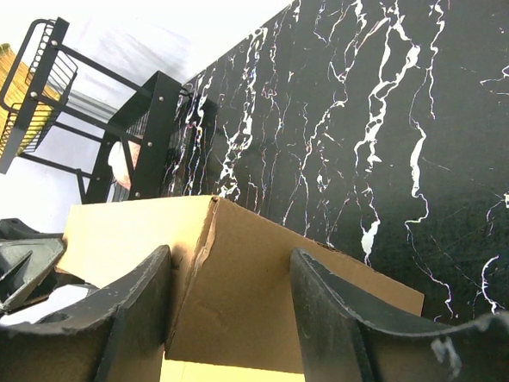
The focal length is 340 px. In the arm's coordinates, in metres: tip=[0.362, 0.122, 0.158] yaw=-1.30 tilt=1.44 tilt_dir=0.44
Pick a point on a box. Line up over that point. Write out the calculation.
Box: pixel (232, 315)
Where the gripper would land: (232, 254)
Gap right in the image ≈ 0.002 m
Gap up in the image ≈ -0.026 m
Image right, in the arm's axes = (cos(yaw), sin(yaw)) = (cos(-1.30), sin(-1.30)) = (0.267, -0.964)
Image up, in the arm's axes = (-sin(yaw), cos(yaw)) = (0.964, 0.267)
Move = gap right × image right + gap up × image up = 0.002 × (0.267, -0.964) + (-0.026) × (0.964, 0.267) = (-0.025, -0.009) m
Goal = tip + move = (0.362, 0.122) + (-0.025, -0.009) = (0.337, 0.113) m
Length of the move = √((-0.025)² + (-0.009)²) = 0.027 m
Lined up before moving (within 0.02 m)? 0.027 ≥ 0.02, so no
